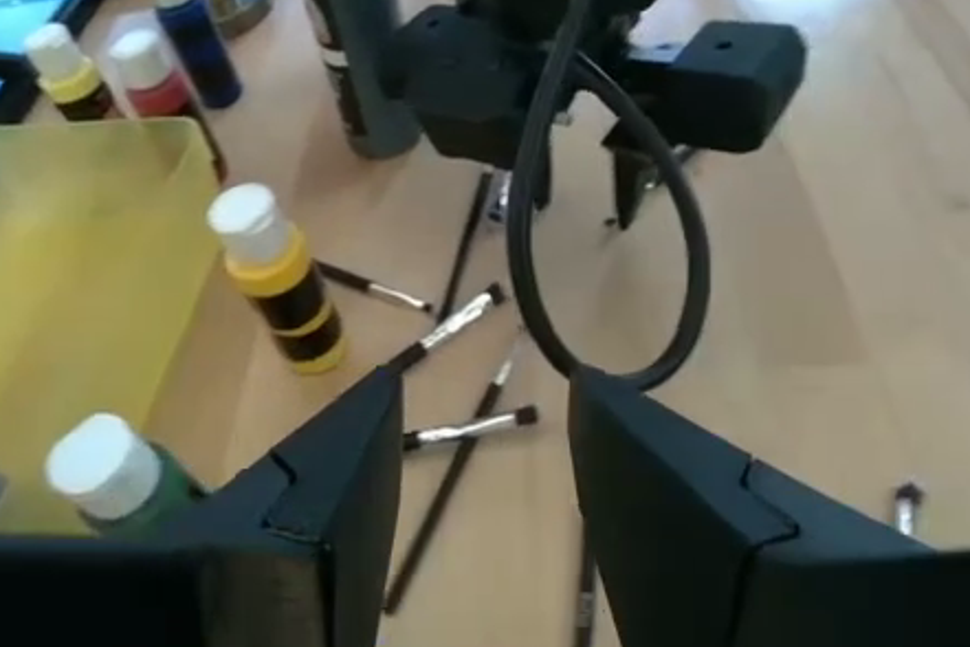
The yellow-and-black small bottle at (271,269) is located 19.4 centimeters from the end effector's fingertips.
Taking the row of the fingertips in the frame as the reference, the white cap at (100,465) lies below it.
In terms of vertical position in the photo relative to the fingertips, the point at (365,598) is further down.
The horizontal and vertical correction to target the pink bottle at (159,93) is 15.6 centimeters to the left and 1.4 centimeters up.
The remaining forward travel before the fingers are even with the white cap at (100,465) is 8.5 centimeters.
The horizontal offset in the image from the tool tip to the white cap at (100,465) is 10.7 centimeters to the left.
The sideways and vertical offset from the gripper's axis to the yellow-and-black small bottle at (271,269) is 7.0 centimeters to the left and 4.2 centimeters down.
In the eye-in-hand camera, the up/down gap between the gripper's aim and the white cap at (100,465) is 7.3 centimeters down.
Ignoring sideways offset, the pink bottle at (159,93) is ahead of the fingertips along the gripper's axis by 31.0 centimeters.
